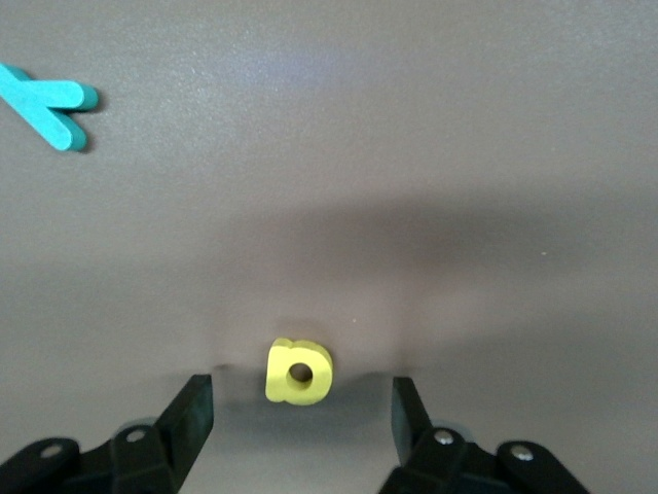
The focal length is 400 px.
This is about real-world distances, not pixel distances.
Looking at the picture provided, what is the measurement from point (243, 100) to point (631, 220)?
14.7 cm

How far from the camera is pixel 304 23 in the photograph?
133 millimetres

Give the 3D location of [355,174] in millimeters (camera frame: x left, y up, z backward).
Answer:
(-8, 27, -143)

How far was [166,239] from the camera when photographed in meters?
0.149

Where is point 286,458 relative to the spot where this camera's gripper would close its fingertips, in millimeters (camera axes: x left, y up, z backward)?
(8, -29, -4)

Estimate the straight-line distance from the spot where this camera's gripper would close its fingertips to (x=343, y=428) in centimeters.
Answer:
2.2

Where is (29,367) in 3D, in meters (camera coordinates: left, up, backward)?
(0.124, -0.049, -0.161)

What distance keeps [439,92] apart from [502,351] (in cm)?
10.1

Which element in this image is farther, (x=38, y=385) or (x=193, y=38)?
(x=38, y=385)

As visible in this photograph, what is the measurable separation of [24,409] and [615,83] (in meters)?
0.259

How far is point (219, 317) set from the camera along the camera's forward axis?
15.5 cm

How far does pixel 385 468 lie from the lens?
0.167 meters

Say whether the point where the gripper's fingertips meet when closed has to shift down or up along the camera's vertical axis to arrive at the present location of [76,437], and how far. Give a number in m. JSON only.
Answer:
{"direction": "down", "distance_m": 0.021}

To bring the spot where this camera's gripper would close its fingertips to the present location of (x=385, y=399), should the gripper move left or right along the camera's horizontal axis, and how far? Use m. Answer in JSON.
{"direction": "right", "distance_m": 0.032}

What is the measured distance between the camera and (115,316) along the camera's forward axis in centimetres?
15.6

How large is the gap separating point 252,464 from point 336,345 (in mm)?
66

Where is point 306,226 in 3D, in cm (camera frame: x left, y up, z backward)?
(0.9, 0.8, -14.7)

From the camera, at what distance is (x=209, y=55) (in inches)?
5.34

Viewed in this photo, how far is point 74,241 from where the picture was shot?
15.0 centimetres

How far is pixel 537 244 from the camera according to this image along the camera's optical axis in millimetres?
146

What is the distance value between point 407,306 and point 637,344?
0.300 feet

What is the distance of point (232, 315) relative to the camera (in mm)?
155

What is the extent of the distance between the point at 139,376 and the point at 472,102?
165mm

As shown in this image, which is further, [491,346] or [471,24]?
[491,346]

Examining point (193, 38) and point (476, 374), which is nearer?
point (193, 38)
